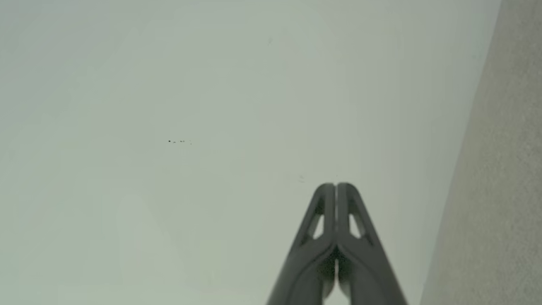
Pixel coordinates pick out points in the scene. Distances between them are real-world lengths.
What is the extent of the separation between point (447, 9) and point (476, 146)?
0.307 meters

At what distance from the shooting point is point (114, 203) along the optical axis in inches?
32.45

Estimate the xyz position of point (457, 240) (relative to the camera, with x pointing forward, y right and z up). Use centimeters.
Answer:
(35.3, 20.8, -9.9)

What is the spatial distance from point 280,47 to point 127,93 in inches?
12.14

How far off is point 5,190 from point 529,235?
1.007m

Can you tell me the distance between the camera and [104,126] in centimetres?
75.6

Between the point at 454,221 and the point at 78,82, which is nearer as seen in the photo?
the point at 454,221

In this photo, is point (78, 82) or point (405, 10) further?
point (78, 82)

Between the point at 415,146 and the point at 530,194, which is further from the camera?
the point at 415,146

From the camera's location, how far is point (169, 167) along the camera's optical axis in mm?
789

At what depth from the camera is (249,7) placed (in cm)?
57.3

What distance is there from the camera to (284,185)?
0.763 metres

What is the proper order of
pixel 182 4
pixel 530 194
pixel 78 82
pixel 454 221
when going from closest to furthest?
pixel 530 194 → pixel 454 221 → pixel 182 4 → pixel 78 82

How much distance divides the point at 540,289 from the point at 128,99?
70.9 cm

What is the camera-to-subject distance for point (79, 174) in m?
0.822

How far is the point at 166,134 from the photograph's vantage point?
74.5 centimetres

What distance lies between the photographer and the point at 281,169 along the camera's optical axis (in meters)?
0.741

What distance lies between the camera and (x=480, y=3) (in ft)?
1.627

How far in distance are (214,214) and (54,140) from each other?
0.358m

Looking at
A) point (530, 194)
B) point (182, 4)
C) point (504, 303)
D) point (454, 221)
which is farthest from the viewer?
point (182, 4)

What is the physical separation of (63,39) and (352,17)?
0.501 meters

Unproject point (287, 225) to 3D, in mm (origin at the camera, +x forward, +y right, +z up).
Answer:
(823, 41, -174)

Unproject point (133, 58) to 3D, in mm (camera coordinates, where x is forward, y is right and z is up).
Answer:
(665, -236, 164)
